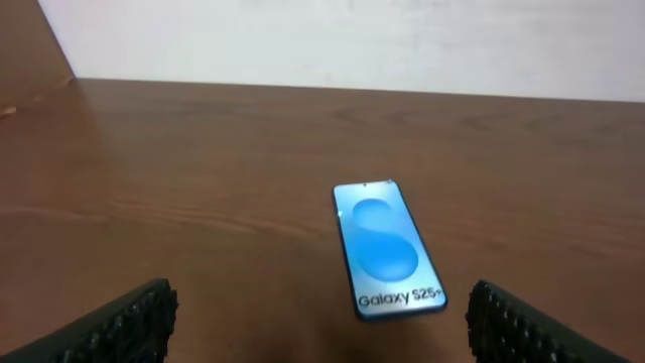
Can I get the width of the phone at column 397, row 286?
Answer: Approximately 7.4 cm.
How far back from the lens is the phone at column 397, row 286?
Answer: The camera is 26.9 cm from the phone at column 397, row 286.
